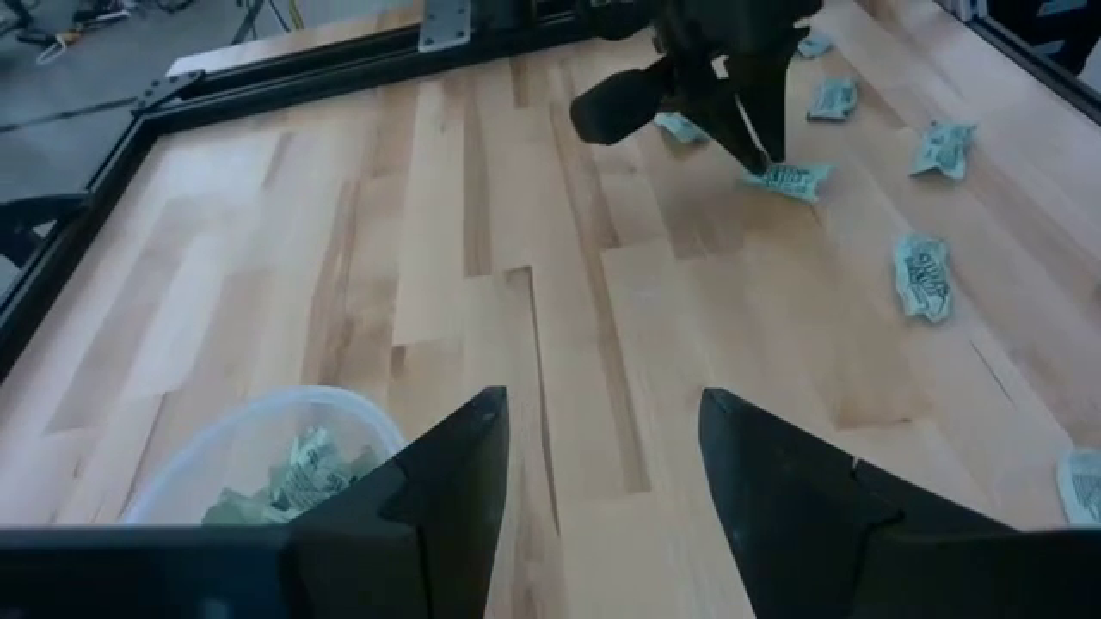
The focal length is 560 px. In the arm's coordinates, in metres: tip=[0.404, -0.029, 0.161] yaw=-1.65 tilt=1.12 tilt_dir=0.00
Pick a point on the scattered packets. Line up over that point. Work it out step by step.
Scattered packets: at (924, 275)
Spot straight below the gripper: below the image
Gap right in the image ≈ 0.161 m
Gap up in the image ≈ 0.153 m
Image right, in the arm's axes = (cos(yaw), sin(yaw)) = (cos(-1.65), sin(-1.65)) = (-0.079, -0.997)
Image up, in the arm's axes = (-sin(yaw), cos(yaw)) = (0.997, -0.079)
Move = gap right × image right + gap up × image up = 0.161 × (-0.079, -0.997) + 0.153 × (0.997, -0.079) = (0.140, -0.173) m
Goal = tip + move = (0.404, -0.029) + (0.140, -0.173) = (0.544, -0.202) m
Distance to move = √(0.140² + (-0.173)²) = 0.223 m
Lined up before the move (within 0.02 m)? 0.223 ≥ 0.02, so no
